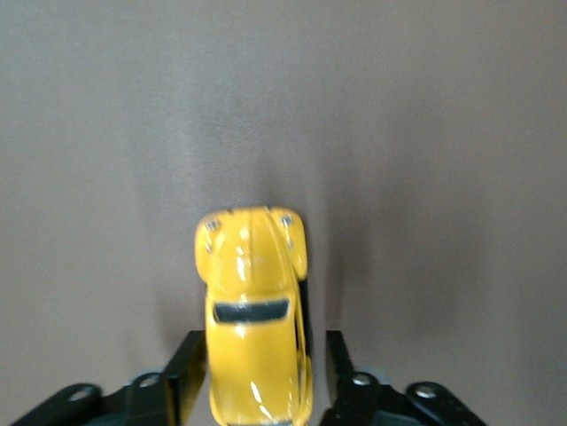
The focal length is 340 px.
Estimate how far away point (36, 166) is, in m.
0.16
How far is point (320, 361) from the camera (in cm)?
16.5
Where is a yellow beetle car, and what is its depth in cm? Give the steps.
Pixel: (251, 250)
Edge pixels: (206, 319), (303, 315)
Apparent size = sqrt((303 - 206)^2 + (319 - 315)^2) = 97 px
Actual size: about 3.9 cm
Distance = focal length * actual size / apparent size = 340 * 3.9 / 97 = 13.7 cm
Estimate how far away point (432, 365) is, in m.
0.16
